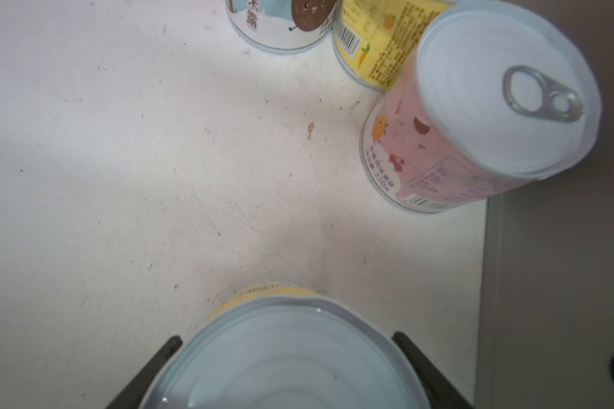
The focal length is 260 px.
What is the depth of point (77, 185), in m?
0.140
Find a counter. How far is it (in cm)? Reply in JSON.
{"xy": [436, 278], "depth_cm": 14.6}
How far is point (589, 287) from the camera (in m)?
0.101
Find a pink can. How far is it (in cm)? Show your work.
Position in the image: (473, 136)
Edges: (443, 12), (502, 192)
Size in pixels = √((502 - 443)² + (192 - 12)²) = 189 px
Actual size ≈ 7.4 cm
Depth = focal length × actual size / size in pixels = 260 × 7.4 / 189 = 10.2 cm
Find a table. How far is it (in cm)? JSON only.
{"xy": [68, 176], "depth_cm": 14.1}
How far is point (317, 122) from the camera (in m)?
0.161
